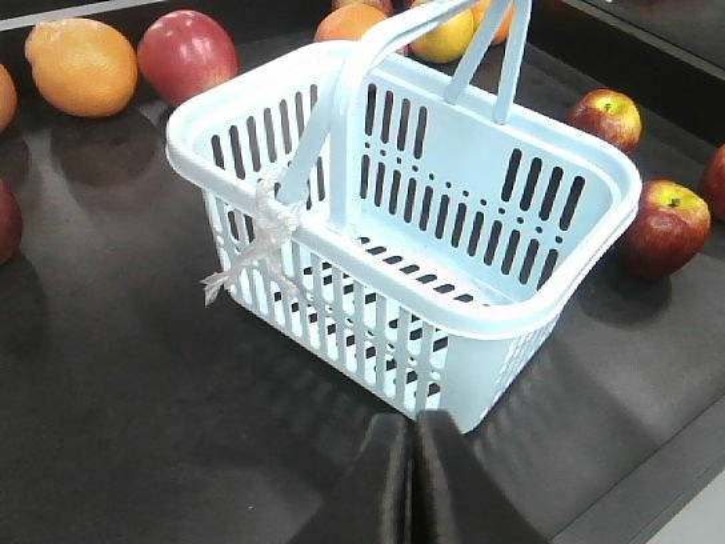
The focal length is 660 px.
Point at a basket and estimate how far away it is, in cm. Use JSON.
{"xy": [399, 254], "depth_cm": 56.1}
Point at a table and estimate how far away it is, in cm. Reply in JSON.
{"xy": [132, 439], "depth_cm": 42.5}
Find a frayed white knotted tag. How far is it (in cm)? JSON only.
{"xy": [253, 254], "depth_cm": 35.5}
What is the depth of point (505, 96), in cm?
44.2
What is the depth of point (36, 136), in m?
0.650
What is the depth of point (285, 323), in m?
0.465
